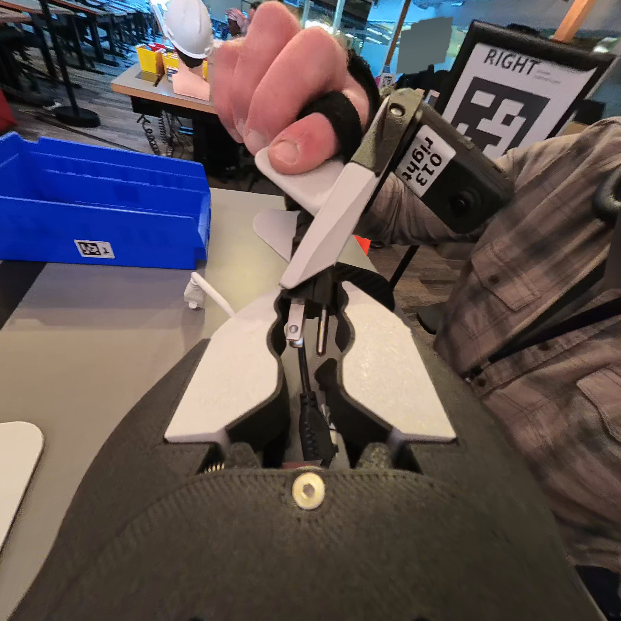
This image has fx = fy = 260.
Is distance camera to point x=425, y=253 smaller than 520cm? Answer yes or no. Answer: yes
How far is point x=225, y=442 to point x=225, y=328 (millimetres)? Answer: 44
